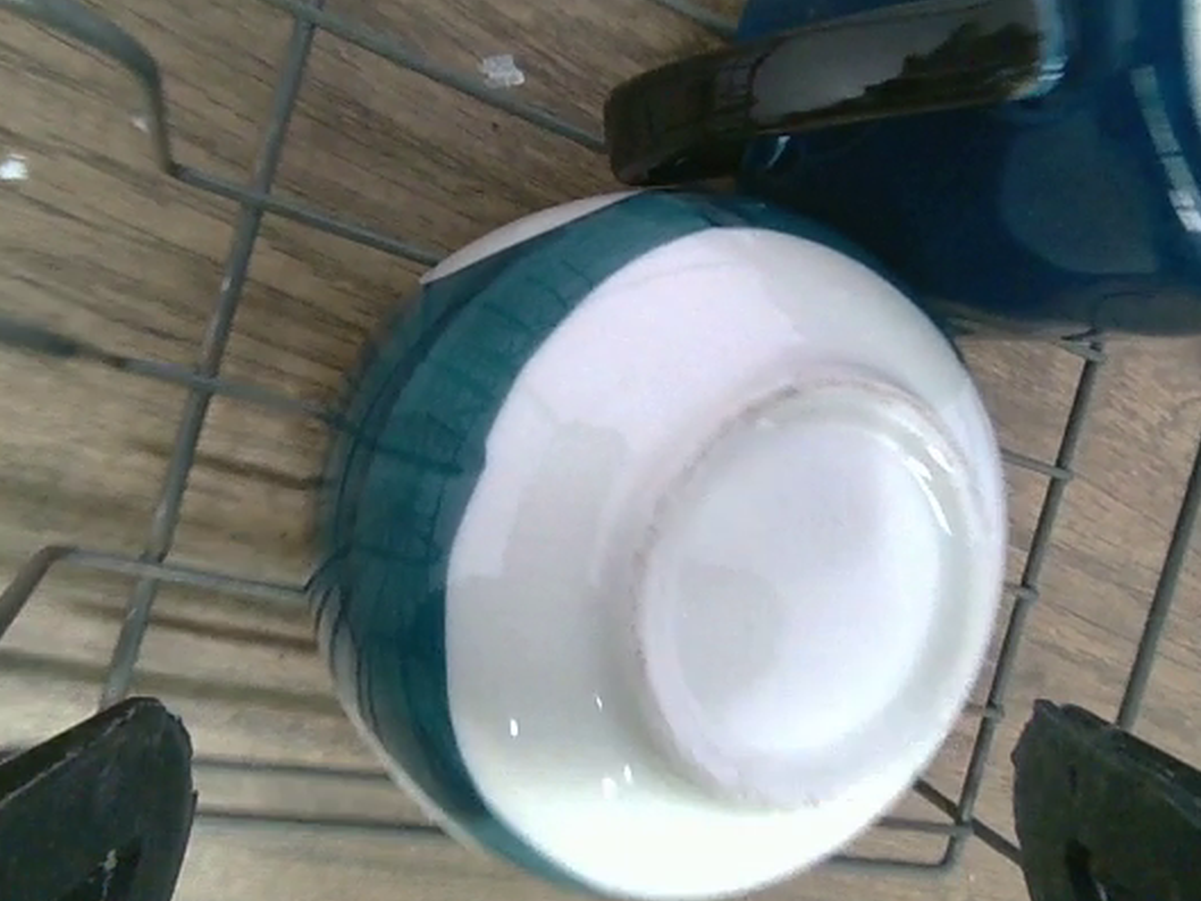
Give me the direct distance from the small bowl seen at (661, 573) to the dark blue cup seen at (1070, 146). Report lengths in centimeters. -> 7.2 cm
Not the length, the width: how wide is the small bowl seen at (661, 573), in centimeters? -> 9.5 cm
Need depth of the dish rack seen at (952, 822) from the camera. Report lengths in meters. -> 0.249 m
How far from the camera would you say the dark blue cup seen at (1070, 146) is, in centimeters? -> 10.8 cm
